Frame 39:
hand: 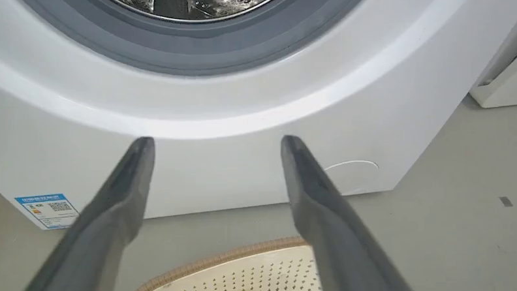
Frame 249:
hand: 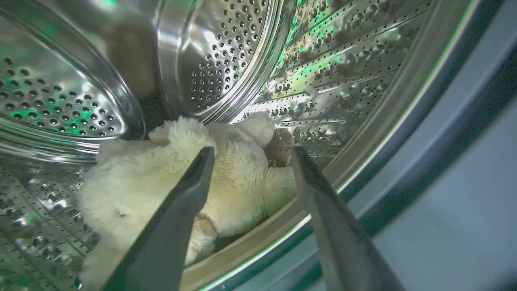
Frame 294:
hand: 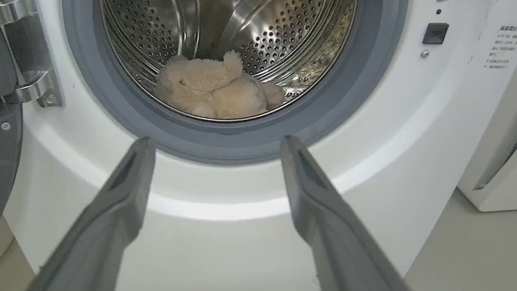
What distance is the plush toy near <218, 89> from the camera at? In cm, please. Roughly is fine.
about 51 cm
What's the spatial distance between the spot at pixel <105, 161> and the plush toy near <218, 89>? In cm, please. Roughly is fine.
about 21 cm
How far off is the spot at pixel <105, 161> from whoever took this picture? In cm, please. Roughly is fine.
about 38 cm
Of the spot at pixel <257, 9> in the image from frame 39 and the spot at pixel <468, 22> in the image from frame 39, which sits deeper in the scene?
the spot at pixel <257, 9> in the image from frame 39
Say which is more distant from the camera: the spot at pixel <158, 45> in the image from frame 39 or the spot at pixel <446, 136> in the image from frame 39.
the spot at pixel <446, 136> in the image from frame 39
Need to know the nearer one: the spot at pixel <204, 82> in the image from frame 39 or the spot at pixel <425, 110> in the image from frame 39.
the spot at pixel <204, 82> in the image from frame 39
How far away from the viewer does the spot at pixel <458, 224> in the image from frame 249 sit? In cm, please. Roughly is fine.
about 9 cm
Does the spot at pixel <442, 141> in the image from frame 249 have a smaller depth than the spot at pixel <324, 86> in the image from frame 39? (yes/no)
yes
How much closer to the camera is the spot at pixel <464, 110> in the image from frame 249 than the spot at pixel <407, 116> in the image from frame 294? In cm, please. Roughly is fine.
31 cm
